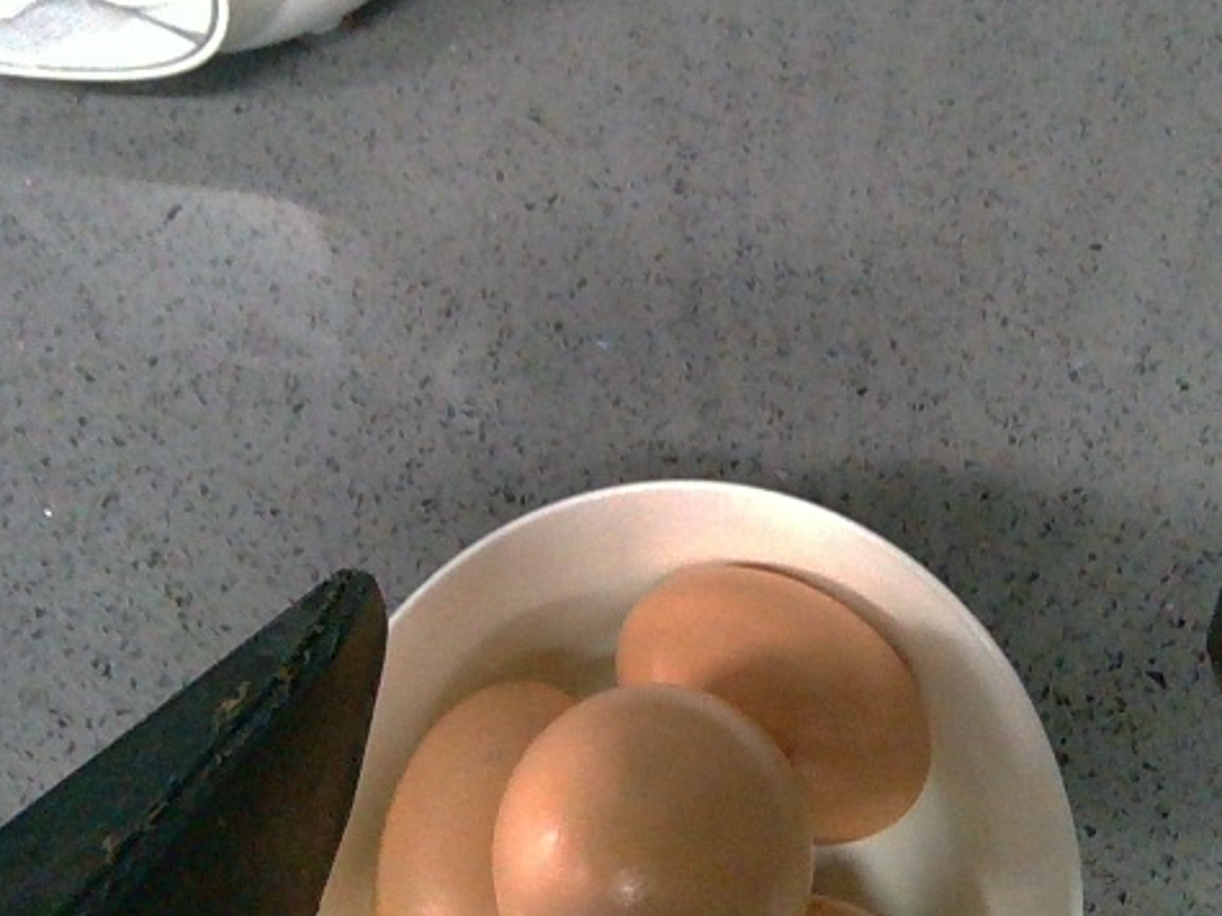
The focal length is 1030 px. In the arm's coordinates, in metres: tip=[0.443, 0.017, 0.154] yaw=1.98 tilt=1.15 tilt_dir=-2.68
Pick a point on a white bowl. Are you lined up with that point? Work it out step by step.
White bowl: pixel (1002, 719)
Where the gripper would land if lowered vertically: (787, 731)
Error right in the image ~ 0.033 m
Error up in the image ~ 0.008 m
Image right, in the arm's axes = (cos(yaw), sin(yaw)) = (cos(1.98), sin(1.98)) = (-0.398, 0.917)
Image up, in the arm's axes = (-sin(yaw), cos(yaw)) = (-0.917, -0.398)
Move = error right * image right + error up * image up = 0.033 * (-0.398, 0.917) + 0.008 * (-0.917, -0.398) = (-0.020, 0.027) m
Goal = tip + move = (0.443, 0.017) + (-0.020, 0.027) = (0.423, 0.044) m
Distance to move = sqrt((-0.020)**2 + 0.027**2) = 0.034 m
Lined up (within 0.02 m)? 0.034 >= 0.02, so no
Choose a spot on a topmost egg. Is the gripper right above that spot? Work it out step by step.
Topmost egg: pixel (647, 834)
Where the gripper would land if lowered vertically: (787, 731)
Error right in the image ~ -0.017 m
Error up in the image ~ -0.016 m
Image right, in the arm's axes = (cos(yaw), sin(yaw)) = (cos(1.98), sin(1.98)) = (-0.398, 0.917)
Image up, in the arm's axes = (-sin(yaw), cos(yaw)) = (-0.917, -0.398)
Move = error right * image right + error up * image up = -0.017 * (-0.398, 0.917) + (-0.016) * (-0.917, -0.398) = (0.021, -0.009) m
Goal = tip + move = (0.443, 0.017) + (0.021, -0.009) = (0.464, 0.008) m
Distance to move = sqrt(0.021**2 + (-0.009)**2) = 0.023 m
Lined up (within 0.02 m)? 0.023 >= 0.02, so no
